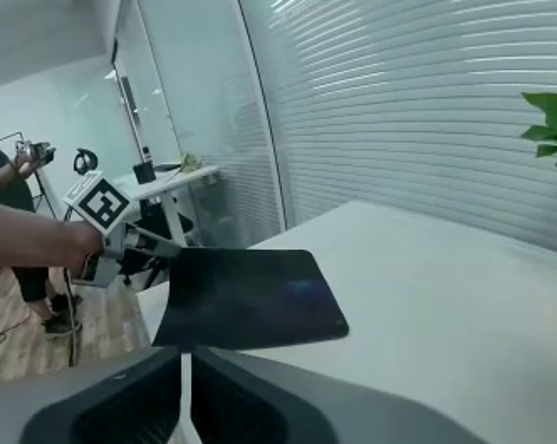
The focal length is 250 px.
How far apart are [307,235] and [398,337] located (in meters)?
0.318

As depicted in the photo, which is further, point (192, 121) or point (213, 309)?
point (192, 121)

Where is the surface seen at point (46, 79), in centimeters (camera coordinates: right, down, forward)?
(-316.1, -216.4, 233.6)

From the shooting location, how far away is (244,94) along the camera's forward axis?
3.202 ft

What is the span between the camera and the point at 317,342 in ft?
1.020

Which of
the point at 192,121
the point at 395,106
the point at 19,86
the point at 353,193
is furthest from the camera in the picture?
the point at 19,86

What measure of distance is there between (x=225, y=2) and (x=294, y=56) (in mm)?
414

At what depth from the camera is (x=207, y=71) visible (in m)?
1.101

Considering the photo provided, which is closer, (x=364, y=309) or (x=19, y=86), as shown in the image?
(x=364, y=309)

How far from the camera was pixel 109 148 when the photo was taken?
3163mm

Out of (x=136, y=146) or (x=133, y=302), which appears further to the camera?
(x=136, y=146)

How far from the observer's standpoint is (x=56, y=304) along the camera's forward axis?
1425 mm

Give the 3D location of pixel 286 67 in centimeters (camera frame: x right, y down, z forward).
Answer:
(4.8, -49.1, 76.7)

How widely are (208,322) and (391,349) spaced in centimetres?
24.4

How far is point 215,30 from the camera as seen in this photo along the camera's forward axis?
0.916 meters

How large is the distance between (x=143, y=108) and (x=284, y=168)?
6.962ft

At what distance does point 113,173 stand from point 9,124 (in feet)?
5.881

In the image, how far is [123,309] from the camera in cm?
154.3

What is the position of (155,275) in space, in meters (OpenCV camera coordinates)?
(-0.916, 0.421, 1.746)

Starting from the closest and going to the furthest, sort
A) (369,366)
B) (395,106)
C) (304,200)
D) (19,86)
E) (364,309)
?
(369,366)
(364,309)
(395,106)
(304,200)
(19,86)

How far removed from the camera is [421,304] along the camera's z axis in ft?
1.153

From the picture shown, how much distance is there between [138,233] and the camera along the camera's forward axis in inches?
13.29

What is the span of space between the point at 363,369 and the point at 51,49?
4.681 m
